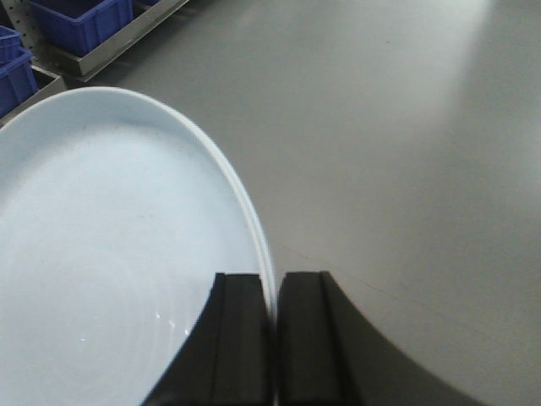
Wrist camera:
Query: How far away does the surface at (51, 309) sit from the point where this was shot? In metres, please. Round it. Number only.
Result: 0.17
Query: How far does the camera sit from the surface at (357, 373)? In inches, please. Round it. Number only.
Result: 3
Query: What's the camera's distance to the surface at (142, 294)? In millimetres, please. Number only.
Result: 160
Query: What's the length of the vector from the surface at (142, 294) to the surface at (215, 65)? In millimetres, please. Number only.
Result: 2063
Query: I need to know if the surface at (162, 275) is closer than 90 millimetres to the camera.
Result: No.
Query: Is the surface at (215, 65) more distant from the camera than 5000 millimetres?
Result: No.
